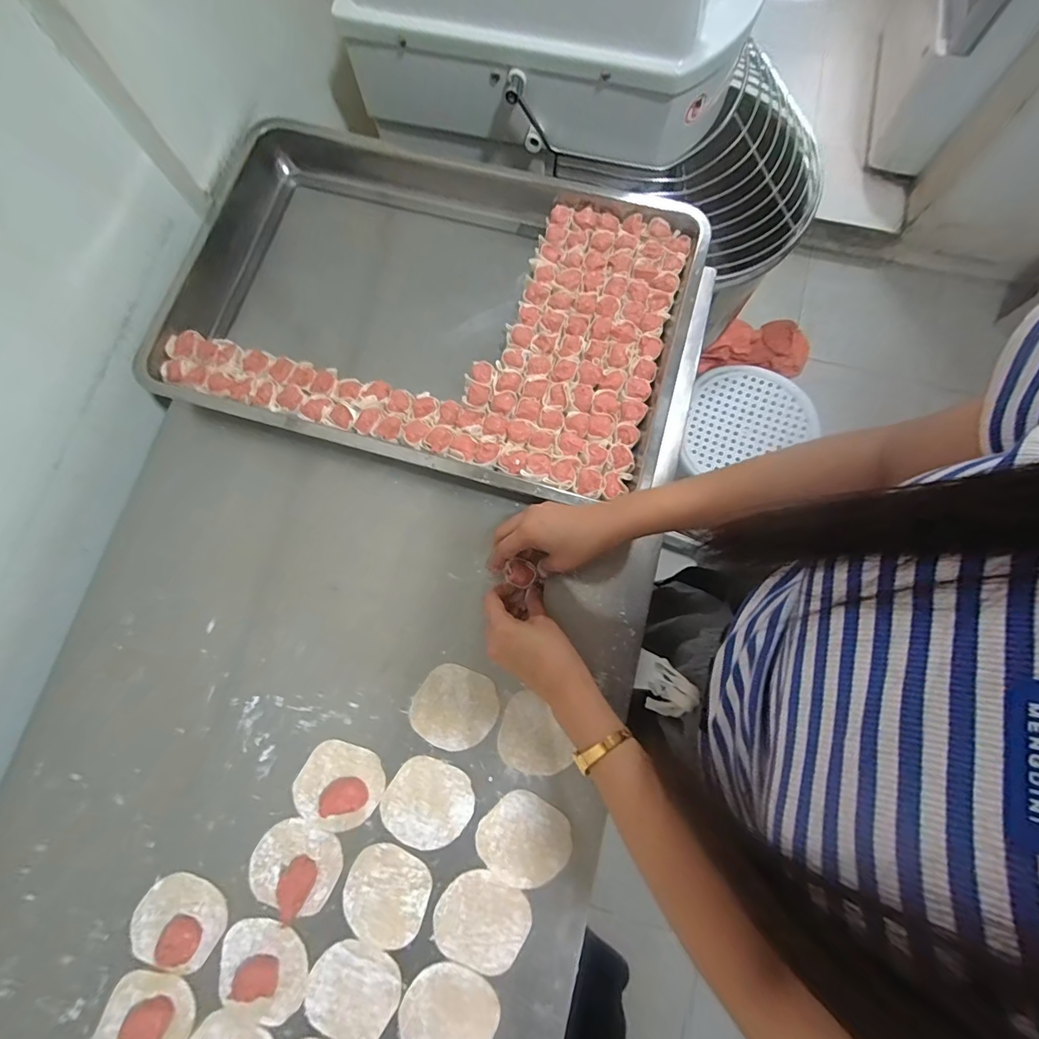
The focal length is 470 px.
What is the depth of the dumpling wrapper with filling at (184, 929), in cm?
45.0
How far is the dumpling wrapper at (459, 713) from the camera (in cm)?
48.6
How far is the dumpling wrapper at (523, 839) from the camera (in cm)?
45.8
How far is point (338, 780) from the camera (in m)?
0.454
